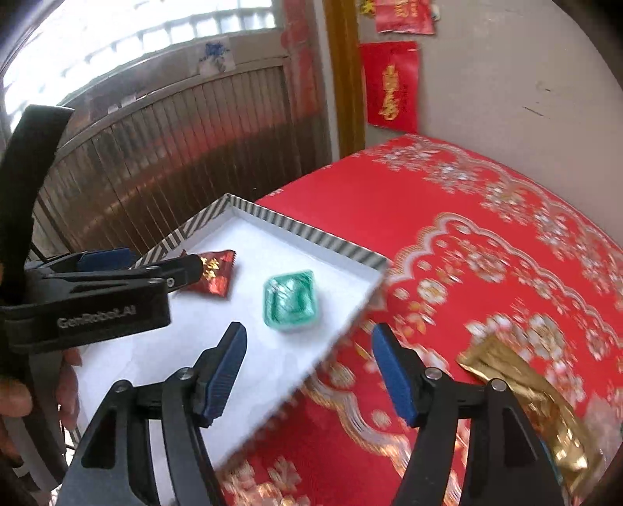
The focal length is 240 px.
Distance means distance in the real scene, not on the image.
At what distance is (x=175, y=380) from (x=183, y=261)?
3.22 inches

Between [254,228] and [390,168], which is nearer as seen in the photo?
[254,228]

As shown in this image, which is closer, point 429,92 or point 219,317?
point 219,317

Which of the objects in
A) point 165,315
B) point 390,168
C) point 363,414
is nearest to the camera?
point 165,315

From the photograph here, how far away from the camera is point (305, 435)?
13.3 cm

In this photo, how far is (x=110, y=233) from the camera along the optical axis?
36.1 cm

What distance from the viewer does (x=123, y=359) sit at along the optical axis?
178 millimetres

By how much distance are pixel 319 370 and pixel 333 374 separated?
0.88 inches

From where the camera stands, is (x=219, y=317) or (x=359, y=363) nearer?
(x=359, y=363)

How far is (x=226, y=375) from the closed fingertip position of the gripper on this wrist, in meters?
0.057

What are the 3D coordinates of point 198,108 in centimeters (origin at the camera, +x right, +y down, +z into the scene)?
(-21.8, -30.6, 36.6)

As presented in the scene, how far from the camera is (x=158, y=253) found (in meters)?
0.240

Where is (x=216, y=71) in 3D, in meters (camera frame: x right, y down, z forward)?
(-0.182, -0.380, 0.334)

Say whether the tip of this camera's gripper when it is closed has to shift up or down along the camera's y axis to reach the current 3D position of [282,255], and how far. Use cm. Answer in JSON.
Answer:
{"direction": "up", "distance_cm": 4.4}

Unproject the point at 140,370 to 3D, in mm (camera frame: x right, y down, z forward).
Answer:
(-161, 103, 171)

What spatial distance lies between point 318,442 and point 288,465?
0.090 ft

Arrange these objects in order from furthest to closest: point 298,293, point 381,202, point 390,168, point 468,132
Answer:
point 468,132
point 390,168
point 381,202
point 298,293

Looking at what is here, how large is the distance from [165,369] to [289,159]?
0.558 m

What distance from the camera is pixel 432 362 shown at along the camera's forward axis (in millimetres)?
155

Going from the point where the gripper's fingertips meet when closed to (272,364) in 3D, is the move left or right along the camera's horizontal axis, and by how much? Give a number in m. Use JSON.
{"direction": "left", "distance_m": 0.029}

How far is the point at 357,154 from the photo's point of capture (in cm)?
41.7

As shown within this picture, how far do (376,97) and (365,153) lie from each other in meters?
0.281

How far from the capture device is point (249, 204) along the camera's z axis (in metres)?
0.266

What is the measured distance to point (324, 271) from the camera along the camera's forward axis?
0.225m

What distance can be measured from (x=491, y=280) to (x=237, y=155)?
0.525 metres

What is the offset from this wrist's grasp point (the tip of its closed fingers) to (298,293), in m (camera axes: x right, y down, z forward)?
(-0.010, -0.012, 0.064)

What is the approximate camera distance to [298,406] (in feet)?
0.486
